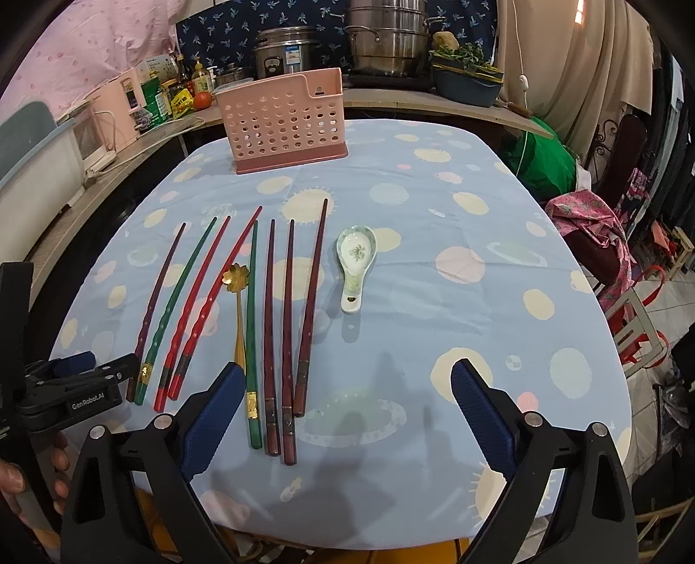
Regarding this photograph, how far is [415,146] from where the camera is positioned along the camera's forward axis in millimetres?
415

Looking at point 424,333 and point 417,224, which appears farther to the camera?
point 417,224

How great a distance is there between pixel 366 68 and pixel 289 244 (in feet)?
2.591

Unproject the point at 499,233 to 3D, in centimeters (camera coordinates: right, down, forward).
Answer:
(17.0, -6.6, 26.6)

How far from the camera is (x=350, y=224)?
0.922 ft

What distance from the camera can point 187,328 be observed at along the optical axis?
210 millimetres

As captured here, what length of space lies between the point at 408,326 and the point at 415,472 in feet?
0.359

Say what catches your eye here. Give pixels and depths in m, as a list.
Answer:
- pink holder (285, 122): 0.329 m
- white ceramic spoon (356, 260): 0.245 m
- table (435, 326): 0.201 m
- gold flower spoon (237, 282): 0.234 m

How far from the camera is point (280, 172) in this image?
1.227 feet

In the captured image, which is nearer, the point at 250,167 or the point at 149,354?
the point at 149,354

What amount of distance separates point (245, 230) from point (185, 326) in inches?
5.08

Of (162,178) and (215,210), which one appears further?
(162,178)

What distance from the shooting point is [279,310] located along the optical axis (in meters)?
0.218

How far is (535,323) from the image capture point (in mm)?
194

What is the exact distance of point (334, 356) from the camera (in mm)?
191

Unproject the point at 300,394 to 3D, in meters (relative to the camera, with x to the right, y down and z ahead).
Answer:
(-0.033, 0.070, 0.171)

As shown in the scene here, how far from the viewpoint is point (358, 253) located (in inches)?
9.90

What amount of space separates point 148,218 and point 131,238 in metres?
0.045
